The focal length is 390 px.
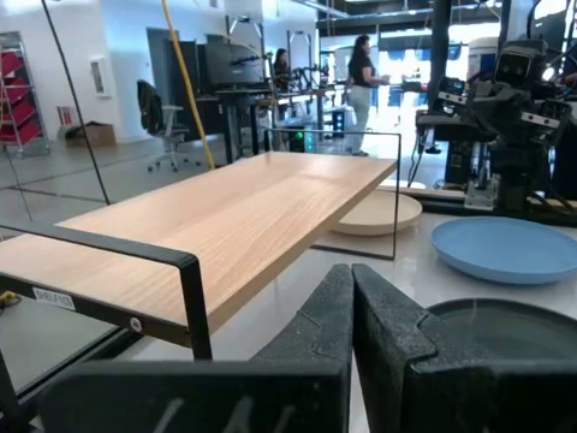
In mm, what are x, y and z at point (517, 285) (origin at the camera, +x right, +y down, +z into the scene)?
(283, 85, 458)

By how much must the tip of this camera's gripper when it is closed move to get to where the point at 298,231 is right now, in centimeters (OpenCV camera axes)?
(-1.0, -0.9, 17.6)

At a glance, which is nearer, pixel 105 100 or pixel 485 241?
pixel 485 241

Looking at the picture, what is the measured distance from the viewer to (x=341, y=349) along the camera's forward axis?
0.201ft

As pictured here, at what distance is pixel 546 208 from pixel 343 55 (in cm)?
419.4

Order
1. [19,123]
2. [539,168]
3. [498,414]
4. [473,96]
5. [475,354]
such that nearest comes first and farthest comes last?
[498,414] → [475,354] → [473,96] → [539,168] → [19,123]

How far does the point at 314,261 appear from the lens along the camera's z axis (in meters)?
0.56

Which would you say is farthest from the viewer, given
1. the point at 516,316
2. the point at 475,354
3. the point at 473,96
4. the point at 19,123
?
the point at 19,123

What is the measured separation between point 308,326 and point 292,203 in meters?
0.28

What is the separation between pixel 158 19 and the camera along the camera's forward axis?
5.20m

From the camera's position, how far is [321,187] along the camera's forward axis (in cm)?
39.7

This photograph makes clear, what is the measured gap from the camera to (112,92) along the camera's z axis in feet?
17.00

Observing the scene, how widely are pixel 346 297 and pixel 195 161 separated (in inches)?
178.23

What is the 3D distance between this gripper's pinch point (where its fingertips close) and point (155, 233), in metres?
0.23

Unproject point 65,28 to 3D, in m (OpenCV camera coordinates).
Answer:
(-2.747, -2.328, 5.001)

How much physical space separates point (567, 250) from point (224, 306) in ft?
1.63

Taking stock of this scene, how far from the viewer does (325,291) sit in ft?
0.28

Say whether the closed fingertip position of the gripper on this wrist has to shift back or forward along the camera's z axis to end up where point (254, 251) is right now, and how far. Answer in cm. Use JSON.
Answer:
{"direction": "forward", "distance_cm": 15.0}

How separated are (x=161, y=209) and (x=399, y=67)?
168.44 inches

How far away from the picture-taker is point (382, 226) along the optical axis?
1.978ft

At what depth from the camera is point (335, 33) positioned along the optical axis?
447.8 cm

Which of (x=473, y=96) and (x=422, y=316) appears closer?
(x=422, y=316)

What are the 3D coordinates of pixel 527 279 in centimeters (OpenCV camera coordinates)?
(28.0, 7.4, 43.3)

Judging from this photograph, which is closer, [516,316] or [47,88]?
[516,316]

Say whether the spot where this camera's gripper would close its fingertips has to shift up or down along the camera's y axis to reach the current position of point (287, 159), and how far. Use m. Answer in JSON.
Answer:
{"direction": "up", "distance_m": 0.098}

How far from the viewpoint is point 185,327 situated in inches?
7.43

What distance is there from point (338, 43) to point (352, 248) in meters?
4.45
